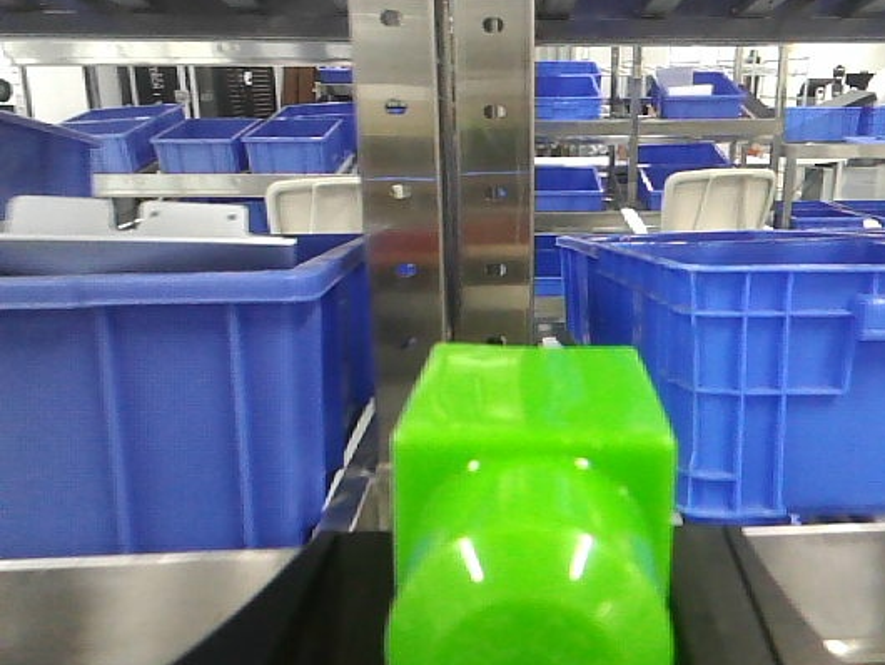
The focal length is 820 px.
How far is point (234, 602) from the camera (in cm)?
44.2
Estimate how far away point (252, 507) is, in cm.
45.9
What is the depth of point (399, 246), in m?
0.527
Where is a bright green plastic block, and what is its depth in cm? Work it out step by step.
Location: (530, 467)
Opposite edges: (395, 564), (671, 566)
Apparent span = sqrt((671 - 395)^2 + (566 - 564)^2) = 276 px
Actual span: about 2.9 cm
Distance = focal length * actual span / apparent span = 820 * 2.9 / 276 = 8.6 cm
